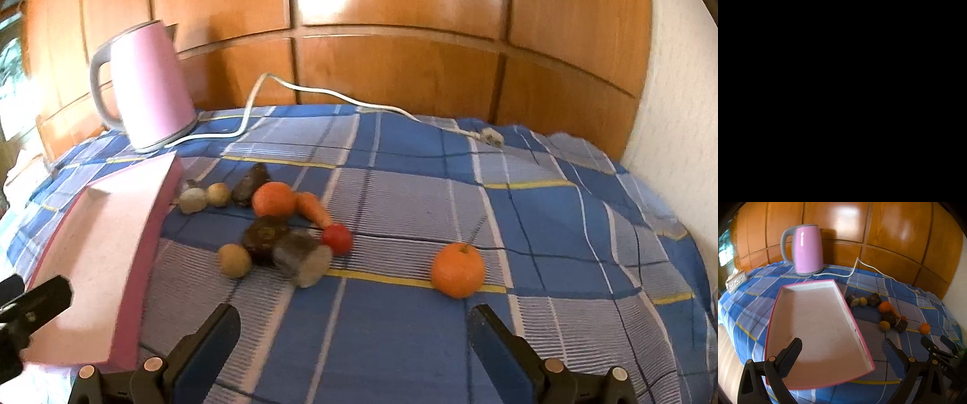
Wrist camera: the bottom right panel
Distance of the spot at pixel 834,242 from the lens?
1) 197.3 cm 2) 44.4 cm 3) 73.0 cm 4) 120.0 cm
2)
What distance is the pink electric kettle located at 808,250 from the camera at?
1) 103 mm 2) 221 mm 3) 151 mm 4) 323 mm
4)
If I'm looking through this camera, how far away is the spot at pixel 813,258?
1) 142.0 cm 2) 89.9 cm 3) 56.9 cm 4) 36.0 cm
4)
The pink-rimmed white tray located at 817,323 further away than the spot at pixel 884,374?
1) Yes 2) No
1)
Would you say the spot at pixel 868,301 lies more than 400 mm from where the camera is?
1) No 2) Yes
1)
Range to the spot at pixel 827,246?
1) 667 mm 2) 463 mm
2)
